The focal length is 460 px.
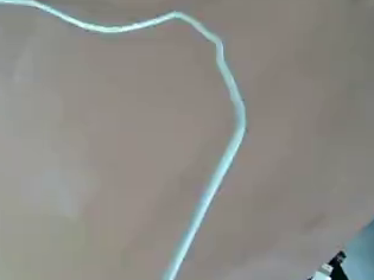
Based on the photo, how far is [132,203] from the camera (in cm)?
44.0

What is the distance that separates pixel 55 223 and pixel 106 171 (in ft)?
0.259

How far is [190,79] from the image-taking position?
1.310 ft

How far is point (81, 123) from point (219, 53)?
0.134 m

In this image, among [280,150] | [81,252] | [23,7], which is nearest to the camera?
[23,7]

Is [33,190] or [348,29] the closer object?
[348,29]

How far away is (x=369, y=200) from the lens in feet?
1.449

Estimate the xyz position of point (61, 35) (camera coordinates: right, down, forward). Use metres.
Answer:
(-0.102, -0.084, 0.385)

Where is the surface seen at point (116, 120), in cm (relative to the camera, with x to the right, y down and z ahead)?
(-6.3, -1.6, 41.1)

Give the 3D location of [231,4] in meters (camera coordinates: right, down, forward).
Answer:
(0.034, -0.105, 0.379)

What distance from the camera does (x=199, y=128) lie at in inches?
16.32

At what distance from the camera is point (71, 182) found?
43.1cm

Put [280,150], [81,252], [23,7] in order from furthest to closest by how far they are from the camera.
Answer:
[81,252]
[280,150]
[23,7]

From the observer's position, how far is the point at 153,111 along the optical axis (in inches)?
16.10

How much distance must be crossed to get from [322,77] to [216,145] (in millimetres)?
106

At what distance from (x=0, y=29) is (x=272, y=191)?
0.275 meters

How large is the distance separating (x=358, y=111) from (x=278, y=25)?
4.12 inches

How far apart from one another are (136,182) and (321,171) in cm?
17.3

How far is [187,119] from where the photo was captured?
41.1 cm

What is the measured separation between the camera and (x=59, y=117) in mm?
409

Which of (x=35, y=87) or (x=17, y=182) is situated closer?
(x=35, y=87)

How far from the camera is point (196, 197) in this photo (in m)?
0.439

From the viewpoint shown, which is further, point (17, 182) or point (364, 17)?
point (17, 182)
